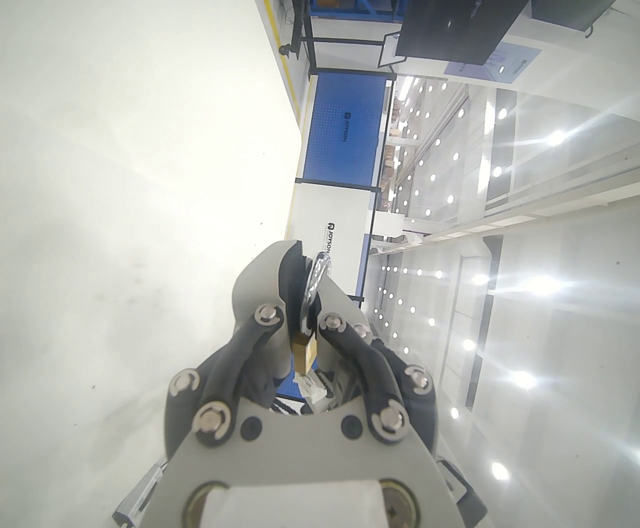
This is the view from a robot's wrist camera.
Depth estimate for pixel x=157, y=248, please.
I'd estimate 21.6 centimetres.
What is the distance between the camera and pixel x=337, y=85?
Its depth is about 301.4 centimetres.
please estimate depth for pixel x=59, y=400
14.9 centimetres or so.
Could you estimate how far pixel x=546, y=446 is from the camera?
Roughly 285.6 centimetres.
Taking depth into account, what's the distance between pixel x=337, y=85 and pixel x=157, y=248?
Estimated: 365.0 centimetres.
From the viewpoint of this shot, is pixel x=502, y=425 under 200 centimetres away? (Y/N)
N
